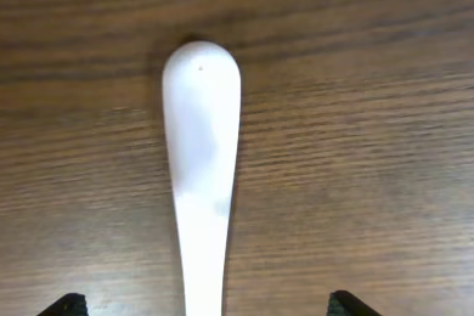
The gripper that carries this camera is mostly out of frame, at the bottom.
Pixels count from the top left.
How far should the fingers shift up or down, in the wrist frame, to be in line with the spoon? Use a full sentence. From the hand camera's perspective, the spoon is offset from the gripper centerline by 47 millimetres up.
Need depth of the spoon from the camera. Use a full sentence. The z-distance from the camera to the spoon is 111 millimetres.
